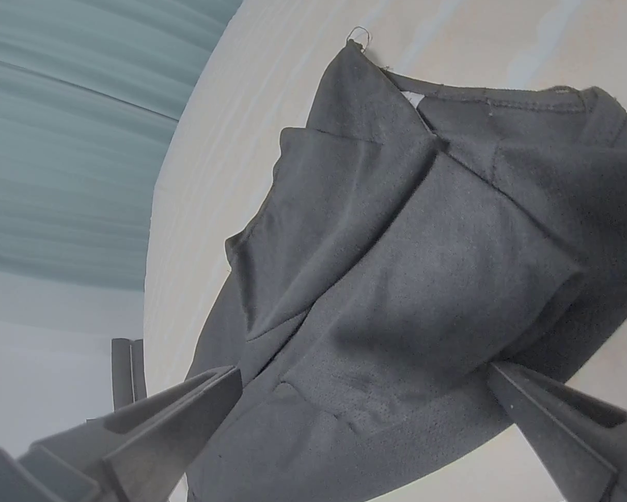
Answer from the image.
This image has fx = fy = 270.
> Report the depth value at the spot at pixel (475, 112). (in metres) No need to be exact.
Approx. 0.10 m
> Which lies at the greater depth: the spot at pixel (127, 328) or the spot at pixel (531, 213)?
The spot at pixel (127, 328)
> depth of the spot at pixel (338, 279)
(in metres) No need to be exact.
Approx. 0.14 m
> Estimate how far from the lens the spot at pixel (553, 139) is. (in metres) No need to be exact.
Approx. 0.07 m
> which of the spot at pixel (340, 276) and the spot at pixel (583, 278) does the camera see from farther away
The spot at pixel (340, 276)
> From the spot at pixel (583, 278), how far is the spot at pixel (340, 276), in metres? No need to be exact.
Approx. 0.11 m
